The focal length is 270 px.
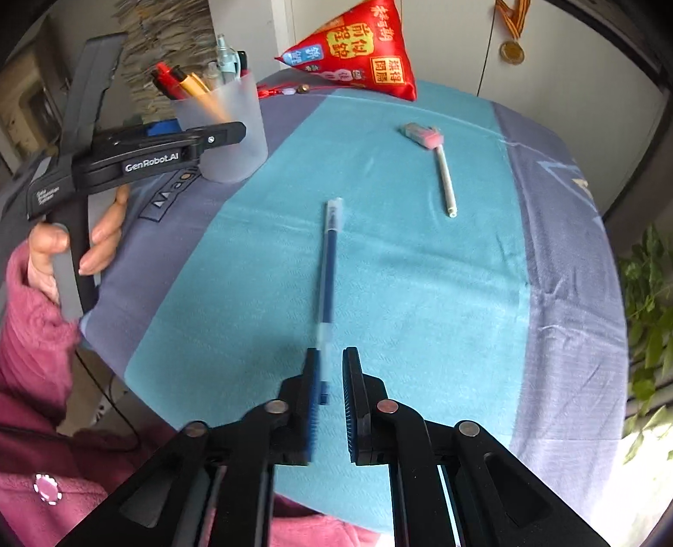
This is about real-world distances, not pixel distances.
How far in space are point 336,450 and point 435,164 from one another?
0.255 meters

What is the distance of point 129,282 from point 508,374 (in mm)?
291

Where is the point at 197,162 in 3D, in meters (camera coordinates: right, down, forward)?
(-0.086, -0.070, 0.138)

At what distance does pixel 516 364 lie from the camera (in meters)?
0.134

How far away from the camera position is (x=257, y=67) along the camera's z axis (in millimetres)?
605

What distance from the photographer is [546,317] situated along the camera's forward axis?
0.486ft

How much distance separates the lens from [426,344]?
0.146 meters

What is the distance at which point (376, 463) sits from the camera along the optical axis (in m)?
0.065

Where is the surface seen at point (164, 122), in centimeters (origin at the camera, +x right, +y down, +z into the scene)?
(-15.9, -14.4, 18.1)

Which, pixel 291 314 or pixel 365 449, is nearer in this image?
pixel 365 449

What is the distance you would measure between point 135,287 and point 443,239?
9.70 inches

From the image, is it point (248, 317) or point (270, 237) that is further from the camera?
point (270, 237)

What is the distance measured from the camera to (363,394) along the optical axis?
0.083 meters

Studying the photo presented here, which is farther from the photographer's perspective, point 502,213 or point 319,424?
point 502,213

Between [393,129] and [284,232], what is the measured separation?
0.191m

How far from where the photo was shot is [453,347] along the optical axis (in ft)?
0.474

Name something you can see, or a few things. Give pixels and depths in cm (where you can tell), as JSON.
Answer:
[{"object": "white pen", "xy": [445, 181], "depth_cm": 21.5}, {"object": "blue gel pen", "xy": [329, 268], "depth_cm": 17.2}, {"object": "pink sleeve", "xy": [39, 323]}, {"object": "pink eraser", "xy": [421, 134], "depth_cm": 24.6}]

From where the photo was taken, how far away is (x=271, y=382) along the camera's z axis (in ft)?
0.450
